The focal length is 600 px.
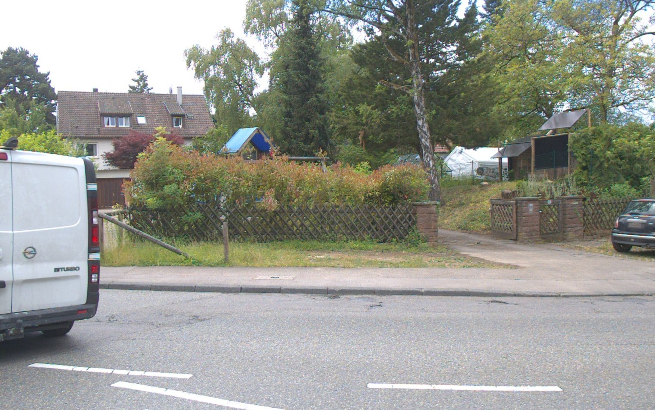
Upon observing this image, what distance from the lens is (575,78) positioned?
90.9 ft

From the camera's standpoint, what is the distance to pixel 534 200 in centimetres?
1729

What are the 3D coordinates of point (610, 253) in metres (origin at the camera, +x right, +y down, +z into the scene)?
(7.11, 1.16, 15.18)

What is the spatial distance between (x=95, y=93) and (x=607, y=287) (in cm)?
6103

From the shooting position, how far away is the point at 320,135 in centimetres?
3850

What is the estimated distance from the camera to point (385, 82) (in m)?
23.3

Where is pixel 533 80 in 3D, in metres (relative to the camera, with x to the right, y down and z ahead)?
(10.29, -5.89, 30.10)

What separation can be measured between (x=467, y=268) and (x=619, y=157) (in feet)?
41.6

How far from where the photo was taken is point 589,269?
1234 centimetres

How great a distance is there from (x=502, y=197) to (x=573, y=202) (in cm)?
437

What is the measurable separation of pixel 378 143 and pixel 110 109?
40467 mm

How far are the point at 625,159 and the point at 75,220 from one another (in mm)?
20289

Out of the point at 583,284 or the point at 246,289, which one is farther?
the point at 583,284

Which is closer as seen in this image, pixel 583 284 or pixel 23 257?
pixel 23 257

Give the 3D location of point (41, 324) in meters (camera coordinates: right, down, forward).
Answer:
(-2.63, 1.04, 5.56)

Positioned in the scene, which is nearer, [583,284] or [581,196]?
[583,284]

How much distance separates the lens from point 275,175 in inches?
601

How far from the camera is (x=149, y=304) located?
9039 millimetres

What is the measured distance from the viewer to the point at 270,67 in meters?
42.5

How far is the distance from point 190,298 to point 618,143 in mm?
15858

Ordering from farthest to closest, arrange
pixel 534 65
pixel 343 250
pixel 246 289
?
pixel 534 65 > pixel 343 250 > pixel 246 289

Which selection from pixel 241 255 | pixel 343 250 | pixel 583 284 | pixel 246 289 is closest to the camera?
pixel 246 289

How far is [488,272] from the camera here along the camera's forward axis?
1151cm
